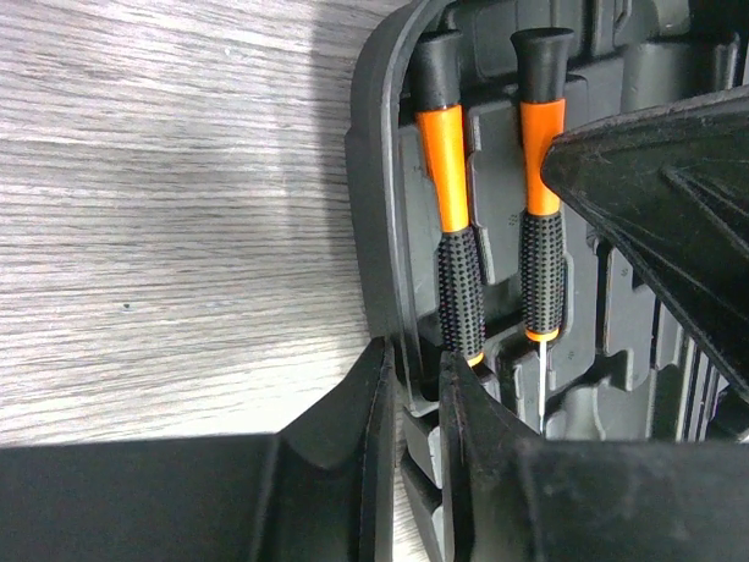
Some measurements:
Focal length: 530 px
Input: For alignment with the orange handle at [539, 115], is a rightward move of the end effector required? Return JSON.
Output: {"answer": true}
Input: Is the tool case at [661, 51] less than 7 centimeters away from the gripper tips or not? Return JSON.
Output: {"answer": false}
Input: At what distance from the camera does the orange handle at [539, 115] appear (cm)? Return JSON.
Output: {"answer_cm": 13.7}
Input: Is the arm lined up on the black knurled grip at [461, 287], give or take 3.4 centimeters? Return JSON.
Output: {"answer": true}
Input: Give the along-axis distance from the fingertip plane to the black knurled grip at [461, 287]. Measure in cm. Return JSON.
Output: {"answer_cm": 1.4}
Input: For the long screwdriver at [435, 58], what's the left/right correction for the gripper (cm)? Return JSON. Count right as positive.
Output: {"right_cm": 0.5}
Input: The long screwdriver at [435, 58]: still ahead of the fingertips after they advance 7.8 centimeters in the direction they face? Return JSON.
Output: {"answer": false}
